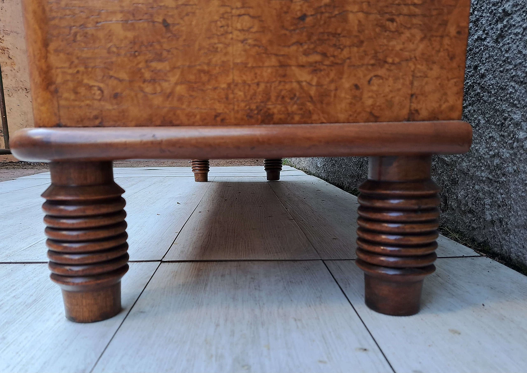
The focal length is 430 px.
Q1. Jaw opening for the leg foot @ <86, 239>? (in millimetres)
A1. 82

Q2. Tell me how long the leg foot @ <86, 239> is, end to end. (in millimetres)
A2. 163

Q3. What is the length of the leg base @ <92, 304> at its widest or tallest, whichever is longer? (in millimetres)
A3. 61

